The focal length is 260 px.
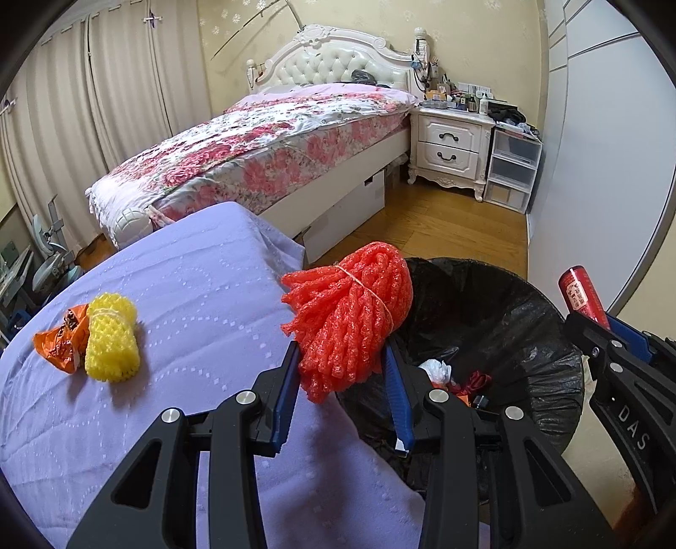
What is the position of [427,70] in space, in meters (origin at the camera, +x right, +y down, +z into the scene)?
(0.618, -1.534, 1.311)

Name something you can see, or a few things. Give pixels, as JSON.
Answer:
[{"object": "white tufted headboard", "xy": [338, 59]}, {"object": "orange wrapper", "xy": [59, 341]}]

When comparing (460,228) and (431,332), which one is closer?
(431,332)

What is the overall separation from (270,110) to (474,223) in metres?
1.409

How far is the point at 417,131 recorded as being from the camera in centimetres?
140.7

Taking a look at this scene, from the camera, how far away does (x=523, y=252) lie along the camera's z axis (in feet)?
3.681

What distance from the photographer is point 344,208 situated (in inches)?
46.53

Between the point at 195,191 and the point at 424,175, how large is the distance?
1514 mm

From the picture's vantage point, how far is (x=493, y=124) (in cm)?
111.7

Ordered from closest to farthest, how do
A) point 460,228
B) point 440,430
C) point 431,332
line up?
point 440,430
point 431,332
point 460,228

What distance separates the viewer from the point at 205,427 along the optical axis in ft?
0.212

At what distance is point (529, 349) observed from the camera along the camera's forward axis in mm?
249

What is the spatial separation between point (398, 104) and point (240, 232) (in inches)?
53.87

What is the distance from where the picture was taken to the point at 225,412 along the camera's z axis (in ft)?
0.222

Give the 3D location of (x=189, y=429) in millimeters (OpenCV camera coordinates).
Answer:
(-49, 47, 63)

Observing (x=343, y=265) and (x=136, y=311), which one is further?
(x=136, y=311)

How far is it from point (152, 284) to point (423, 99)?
2.026 meters

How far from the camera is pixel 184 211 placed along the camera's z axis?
0.519 metres
